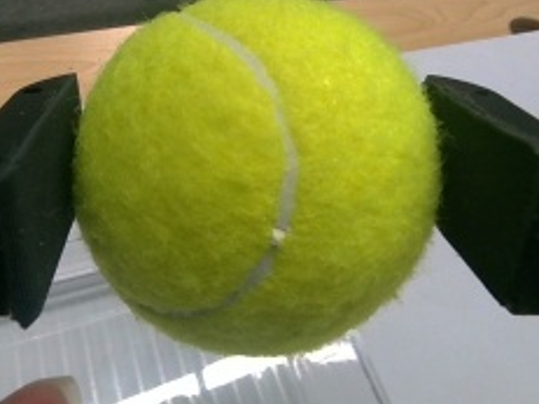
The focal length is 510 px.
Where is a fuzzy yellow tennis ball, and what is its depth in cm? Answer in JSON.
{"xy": [255, 185], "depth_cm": 7.8}
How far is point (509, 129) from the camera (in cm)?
8.4
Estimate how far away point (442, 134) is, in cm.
10.0
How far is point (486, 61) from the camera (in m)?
0.40
